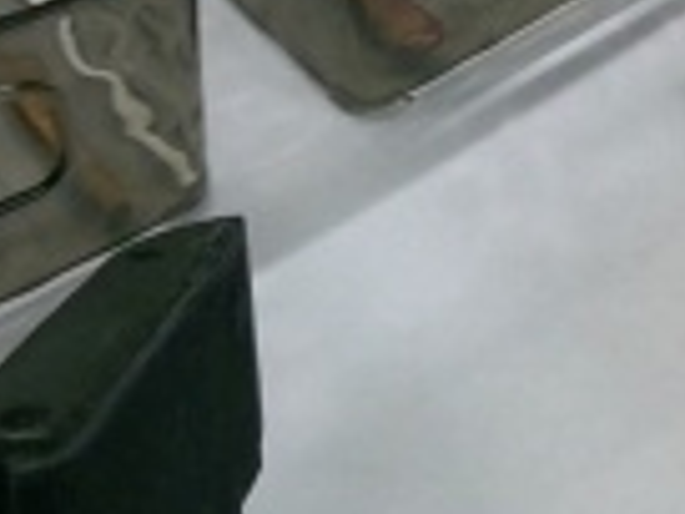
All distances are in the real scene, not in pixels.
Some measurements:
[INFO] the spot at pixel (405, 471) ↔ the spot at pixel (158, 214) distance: 8.2 cm
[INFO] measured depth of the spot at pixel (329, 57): 27.8 cm
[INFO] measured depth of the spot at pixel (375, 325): 25.1 cm
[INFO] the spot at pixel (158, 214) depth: 25.9 cm
